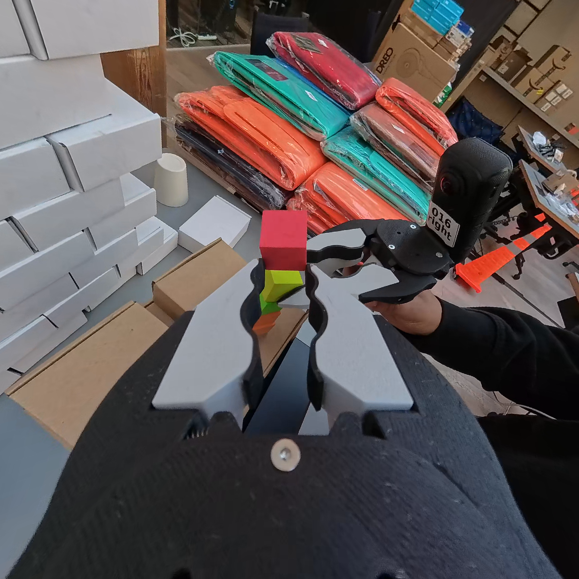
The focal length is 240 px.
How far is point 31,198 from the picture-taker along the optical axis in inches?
8.48

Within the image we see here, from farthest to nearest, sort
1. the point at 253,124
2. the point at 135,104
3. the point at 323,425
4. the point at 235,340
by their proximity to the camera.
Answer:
the point at 253,124
the point at 323,425
the point at 135,104
the point at 235,340

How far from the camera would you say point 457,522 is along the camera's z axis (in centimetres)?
4.2

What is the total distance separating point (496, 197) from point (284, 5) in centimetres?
546.2

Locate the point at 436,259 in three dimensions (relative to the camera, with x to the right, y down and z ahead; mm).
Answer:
(130, -27, 215)

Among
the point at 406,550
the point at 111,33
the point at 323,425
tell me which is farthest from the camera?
the point at 323,425

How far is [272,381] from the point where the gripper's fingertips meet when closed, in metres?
0.409

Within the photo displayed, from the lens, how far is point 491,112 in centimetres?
481.2

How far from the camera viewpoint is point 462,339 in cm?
27.8

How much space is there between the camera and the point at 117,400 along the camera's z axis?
0.064 meters

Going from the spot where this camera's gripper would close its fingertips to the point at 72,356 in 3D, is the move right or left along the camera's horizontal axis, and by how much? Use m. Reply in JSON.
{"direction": "left", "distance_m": 0.175}

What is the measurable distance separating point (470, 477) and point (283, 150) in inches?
25.88

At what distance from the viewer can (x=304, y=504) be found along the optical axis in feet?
0.143

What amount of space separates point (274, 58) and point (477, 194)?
3.241 ft

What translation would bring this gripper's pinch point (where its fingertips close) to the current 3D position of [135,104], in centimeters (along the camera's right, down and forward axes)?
(-16.5, -18.4, 10.8)

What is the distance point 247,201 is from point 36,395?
25.48 inches

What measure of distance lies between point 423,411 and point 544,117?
7.012 metres

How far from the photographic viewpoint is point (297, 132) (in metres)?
0.668

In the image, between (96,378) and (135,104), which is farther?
(135,104)

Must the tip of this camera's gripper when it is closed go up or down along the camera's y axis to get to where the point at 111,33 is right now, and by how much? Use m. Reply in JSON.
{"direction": "up", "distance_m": 0.186}

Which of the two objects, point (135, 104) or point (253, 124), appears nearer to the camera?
point (135, 104)

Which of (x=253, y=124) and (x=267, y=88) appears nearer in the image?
(x=253, y=124)

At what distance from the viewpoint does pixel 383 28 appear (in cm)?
367.1

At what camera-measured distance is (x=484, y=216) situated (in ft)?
0.609

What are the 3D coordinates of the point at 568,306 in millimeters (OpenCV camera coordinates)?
(1661, 101, 1444)

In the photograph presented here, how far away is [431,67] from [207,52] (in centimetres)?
233.8

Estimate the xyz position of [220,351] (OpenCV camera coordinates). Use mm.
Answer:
(-22, 20, 79)
